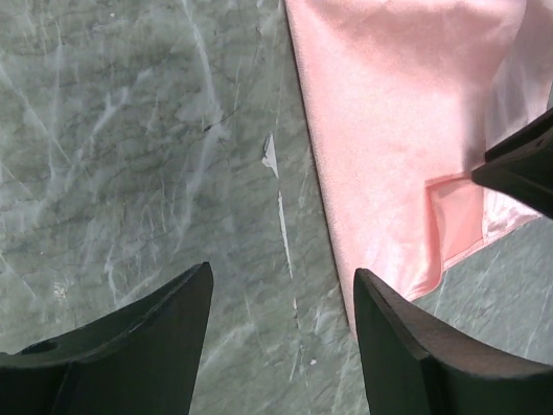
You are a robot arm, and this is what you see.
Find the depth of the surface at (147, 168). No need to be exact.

about 22 cm

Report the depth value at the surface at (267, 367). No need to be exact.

about 29 cm

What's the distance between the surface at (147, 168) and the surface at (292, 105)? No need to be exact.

about 10 cm

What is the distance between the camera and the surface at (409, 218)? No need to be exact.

about 33 cm

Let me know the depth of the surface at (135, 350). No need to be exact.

about 8 cm

